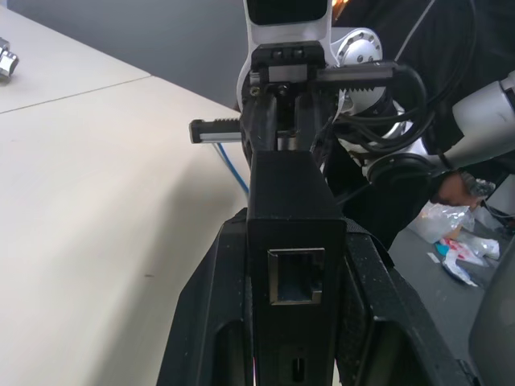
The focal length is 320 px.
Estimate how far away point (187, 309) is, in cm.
6.1
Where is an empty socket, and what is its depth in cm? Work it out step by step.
Pixel: (297, 276)
Edges: (269, 277), (322, 275)
Size in the image = √((322 − 269)² + (277 − 275)²) = 53 px
True size ≈ 1.1 cm
Distance from the camera = focal length × true size ÷ size in the image = 320 × 1.1 ÷ 53 = 6.6 cm
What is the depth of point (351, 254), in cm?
7.0
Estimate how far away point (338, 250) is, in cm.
6.5
